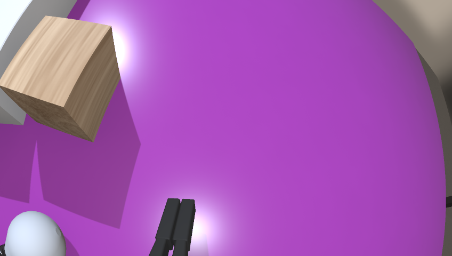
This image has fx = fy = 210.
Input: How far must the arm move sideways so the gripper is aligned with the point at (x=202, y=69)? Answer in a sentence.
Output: Measured left/right from the fingertips, the point at (x=202, y=69) sits 0.6 cm to the right.
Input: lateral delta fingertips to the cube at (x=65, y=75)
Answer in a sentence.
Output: To be in line with the cube at (x=65, y=75), the fingertips should slide 5.2 cm to the left.
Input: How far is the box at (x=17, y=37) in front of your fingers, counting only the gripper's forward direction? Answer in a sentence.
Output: In the pointing direction, the distance still to close between the jaws and the box at (x=17, y=37) is 1.1 cm.
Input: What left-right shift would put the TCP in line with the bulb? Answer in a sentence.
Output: The TCP must translate sideways to align with the bulb, by 6.9 cm to the left.
